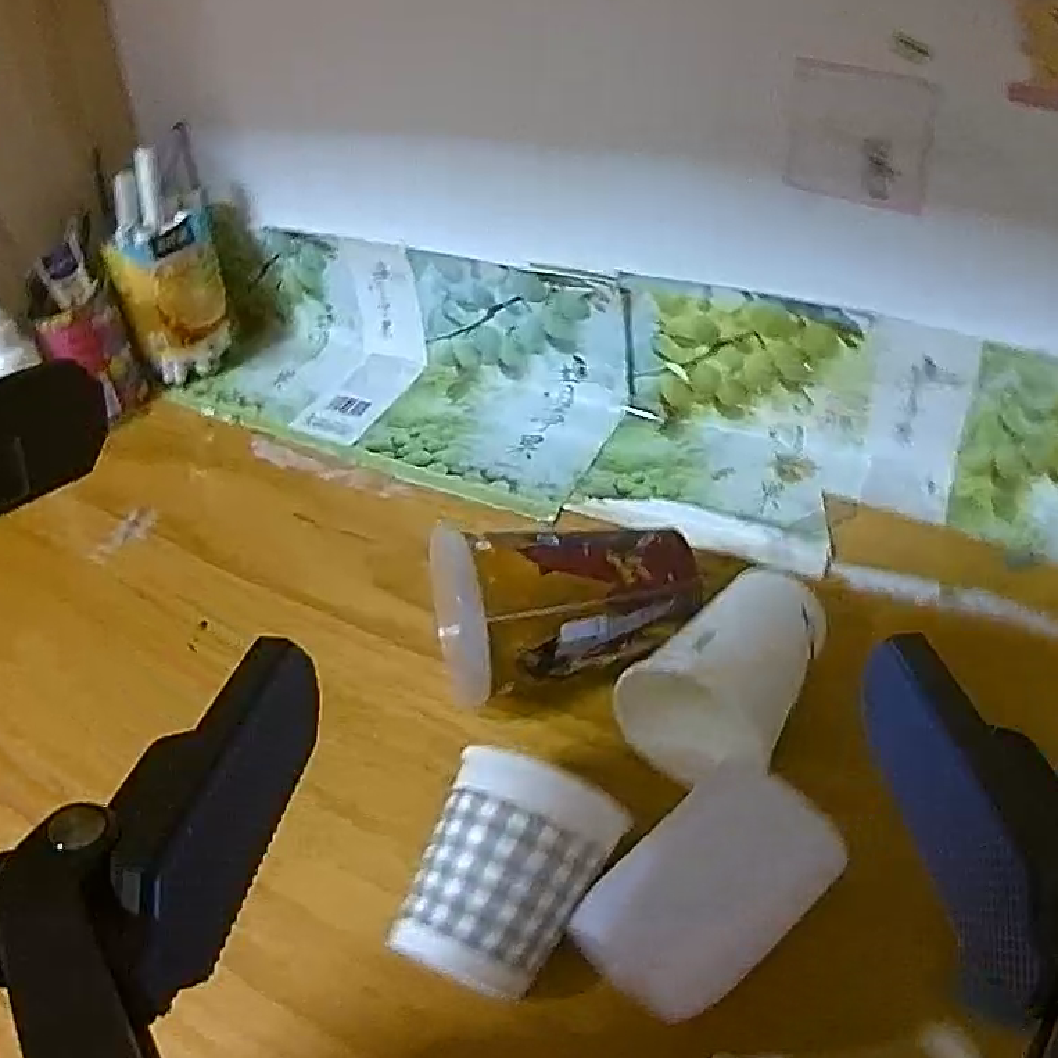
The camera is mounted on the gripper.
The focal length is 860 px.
**From the image, estimate how long the white paper cup located at (721, 674) really is.**
10.1 cm

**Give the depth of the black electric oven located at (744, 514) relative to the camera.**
I don't see a black electric oven.

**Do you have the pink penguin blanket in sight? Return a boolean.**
false

**Locate a frosted white cup and estimate the distance from the camera (cm).**
(707, 889), 26.4 cm

**At which pixel can you see a grey-checked cup, and how far away, in cm?**
(513, 889), 26.4 cm

